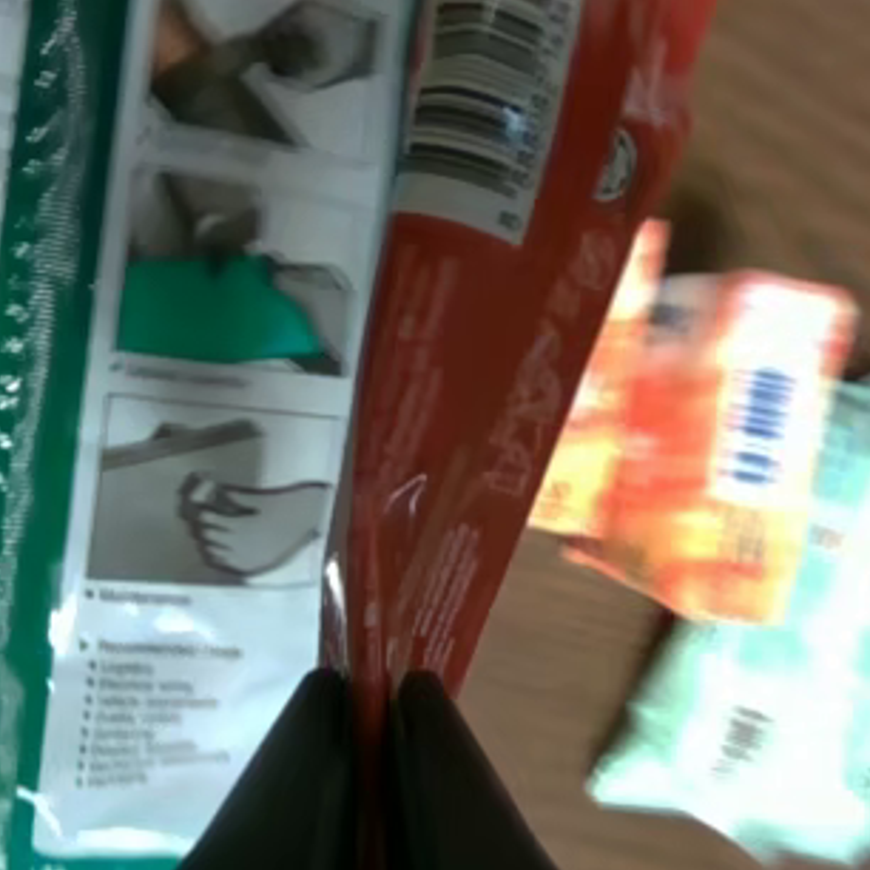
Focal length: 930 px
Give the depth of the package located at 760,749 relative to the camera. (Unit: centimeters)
approximately 23.9 centimeters

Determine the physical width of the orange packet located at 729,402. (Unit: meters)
approximately 0.039 meters

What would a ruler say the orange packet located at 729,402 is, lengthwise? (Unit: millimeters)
approximately 73 millimeters

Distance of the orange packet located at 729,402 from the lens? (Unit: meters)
approximately 0.191 meters

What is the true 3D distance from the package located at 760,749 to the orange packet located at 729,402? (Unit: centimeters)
approximately 10.7 centimeters

